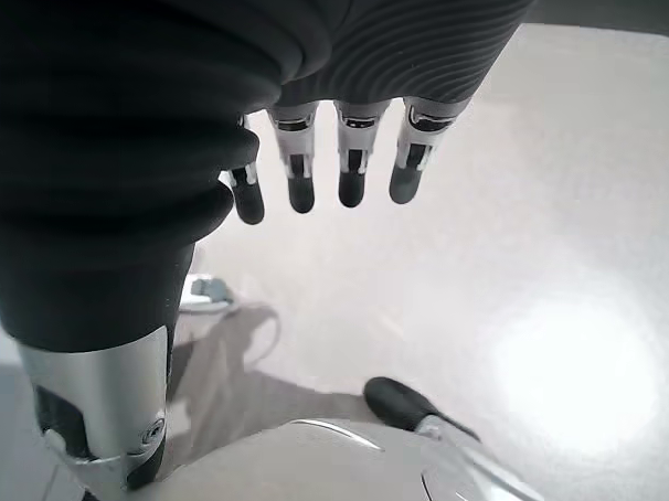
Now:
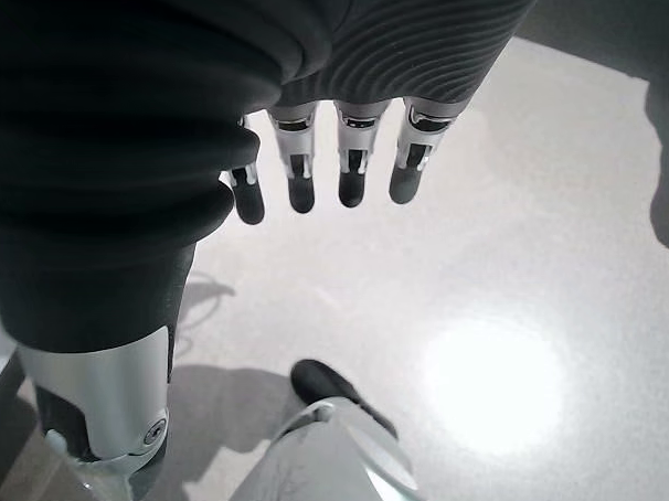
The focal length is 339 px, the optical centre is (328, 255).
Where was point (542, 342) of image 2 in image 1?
[623, 332]
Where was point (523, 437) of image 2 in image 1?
[618, 435]
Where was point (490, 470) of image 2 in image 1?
[587, 473]
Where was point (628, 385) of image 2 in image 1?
out of view
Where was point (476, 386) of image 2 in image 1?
[557, 386]
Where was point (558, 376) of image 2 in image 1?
[646, 366]
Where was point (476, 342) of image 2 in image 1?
[549, 340]
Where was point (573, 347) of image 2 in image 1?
[658, 332]
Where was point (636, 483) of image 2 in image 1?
out of view
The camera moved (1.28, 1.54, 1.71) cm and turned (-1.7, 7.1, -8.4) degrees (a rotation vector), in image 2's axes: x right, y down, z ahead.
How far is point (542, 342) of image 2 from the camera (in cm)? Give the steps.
In image 1: (623, 332)
Lens distortion: small
With the camera's turn undone = (623, 332) rotated by (1.7, -7.1, 8.4) degrees = (543, 350)
Shift in y = 350 - 342 = 8 px, too small to triangulate
Depth ~ 46.1 cm
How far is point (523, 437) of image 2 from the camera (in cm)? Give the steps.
In image 1: (618, 435)
Lens distortion: small
With the camera's turn undone = (618, 435) rotated by (1.7, -7.1, 8.4) degrees = (524, 441)
Shift in y = 441 - 437 = 4 px, too small to triangulate
Depth ~ 44.0 cm
